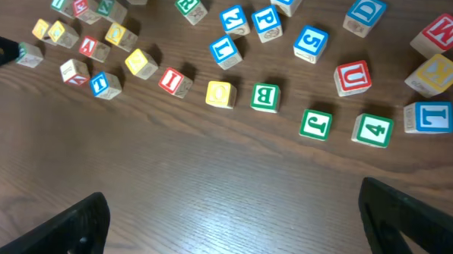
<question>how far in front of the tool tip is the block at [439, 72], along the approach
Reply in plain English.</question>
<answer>Still 0.169 m.</answer>
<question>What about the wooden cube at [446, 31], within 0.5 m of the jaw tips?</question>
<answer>yes</answer>
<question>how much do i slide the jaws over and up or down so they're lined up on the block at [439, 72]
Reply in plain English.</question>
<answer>Move 0.212 m to the right and 0.010 m up.</answer>
